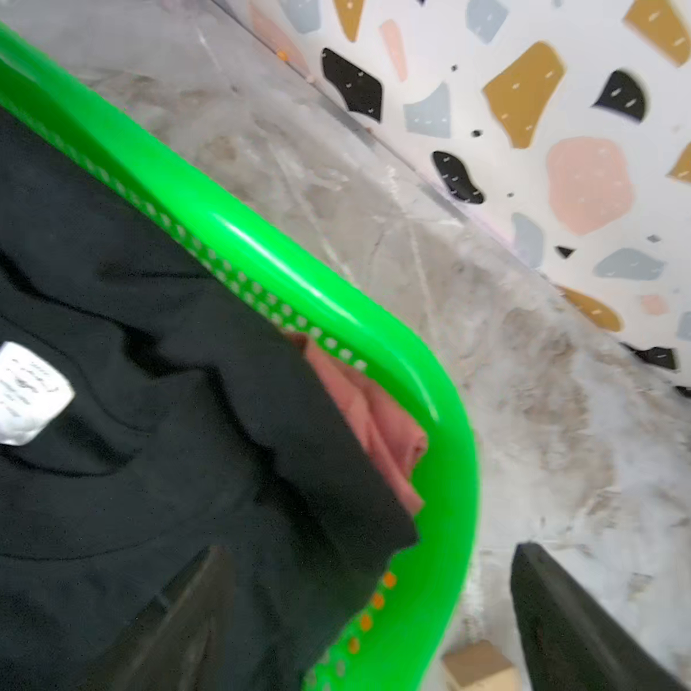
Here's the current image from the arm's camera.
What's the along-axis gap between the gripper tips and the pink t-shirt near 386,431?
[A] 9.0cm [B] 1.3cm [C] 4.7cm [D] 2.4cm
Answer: C
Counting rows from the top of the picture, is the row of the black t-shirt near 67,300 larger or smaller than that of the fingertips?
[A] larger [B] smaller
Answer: B
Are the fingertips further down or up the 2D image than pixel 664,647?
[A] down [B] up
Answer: B
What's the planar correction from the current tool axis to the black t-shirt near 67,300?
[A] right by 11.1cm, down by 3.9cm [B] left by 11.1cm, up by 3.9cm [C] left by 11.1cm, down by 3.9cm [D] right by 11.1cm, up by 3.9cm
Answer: B
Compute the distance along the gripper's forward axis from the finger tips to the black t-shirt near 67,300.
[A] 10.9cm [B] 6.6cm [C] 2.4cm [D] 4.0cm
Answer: B
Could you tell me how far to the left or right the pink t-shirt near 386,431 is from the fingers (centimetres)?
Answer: Right by 0.3cm.
